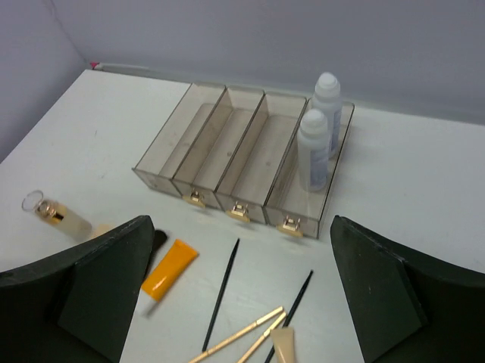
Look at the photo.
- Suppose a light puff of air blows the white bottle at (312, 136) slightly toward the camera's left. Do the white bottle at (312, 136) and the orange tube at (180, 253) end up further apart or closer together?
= closer together
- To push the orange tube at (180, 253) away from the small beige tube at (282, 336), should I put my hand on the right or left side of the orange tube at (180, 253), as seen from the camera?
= right
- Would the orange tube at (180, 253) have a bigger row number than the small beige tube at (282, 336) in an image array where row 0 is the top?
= no
